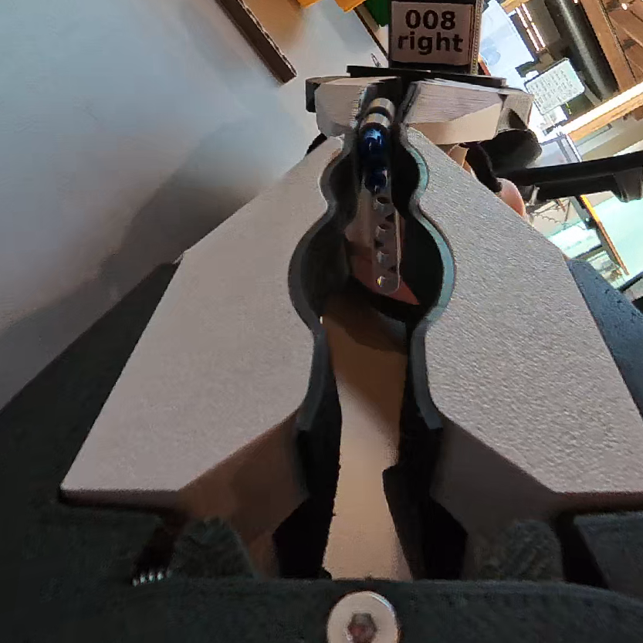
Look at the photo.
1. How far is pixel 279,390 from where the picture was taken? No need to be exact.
0.08 meters
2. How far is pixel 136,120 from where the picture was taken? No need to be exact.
0.20 meters
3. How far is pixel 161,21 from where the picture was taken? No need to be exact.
0.24 meters
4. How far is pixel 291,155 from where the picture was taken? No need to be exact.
0.31 meters
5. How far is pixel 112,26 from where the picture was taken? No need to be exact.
0.21 meters
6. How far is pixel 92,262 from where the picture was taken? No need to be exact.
0.16 meters
